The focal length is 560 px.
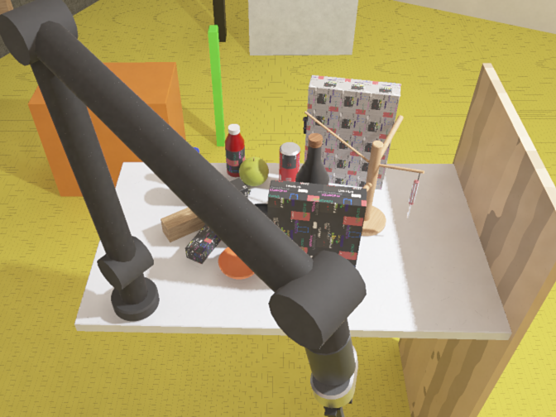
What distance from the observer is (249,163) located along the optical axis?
58.67 inches

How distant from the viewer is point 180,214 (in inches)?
54.54

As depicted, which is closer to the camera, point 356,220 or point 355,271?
point 355,271

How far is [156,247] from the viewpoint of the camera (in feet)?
4.496

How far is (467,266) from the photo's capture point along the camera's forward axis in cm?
134.6

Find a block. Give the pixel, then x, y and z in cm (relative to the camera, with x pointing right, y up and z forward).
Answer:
(180, 224), at (-23.8, -4.0, 136.5)

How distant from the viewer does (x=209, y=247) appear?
134.2 centimetres

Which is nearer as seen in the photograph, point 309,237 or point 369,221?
point 309,237

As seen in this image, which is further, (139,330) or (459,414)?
(459,414)

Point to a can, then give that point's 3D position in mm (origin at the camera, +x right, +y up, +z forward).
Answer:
(289, 161), at (28, 119, 1440)

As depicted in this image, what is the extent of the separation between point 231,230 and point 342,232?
54.1 centimetres

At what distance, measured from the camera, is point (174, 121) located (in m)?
2.694

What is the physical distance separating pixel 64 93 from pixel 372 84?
2.450ft

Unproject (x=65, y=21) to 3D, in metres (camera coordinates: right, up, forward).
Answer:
(-0.318, 0.281, 0.824)

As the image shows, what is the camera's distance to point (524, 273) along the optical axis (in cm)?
116.5

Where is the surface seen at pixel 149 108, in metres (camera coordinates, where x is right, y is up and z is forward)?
(-0.175, 0.136, 0.754)

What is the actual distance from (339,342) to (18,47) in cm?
62.3

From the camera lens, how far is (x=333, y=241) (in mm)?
1204

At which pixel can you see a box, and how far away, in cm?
[319,216], 115.7 cm

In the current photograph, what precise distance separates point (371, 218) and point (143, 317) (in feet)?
2.011

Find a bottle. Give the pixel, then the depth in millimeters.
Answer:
(234, 150), 1494 millimeters
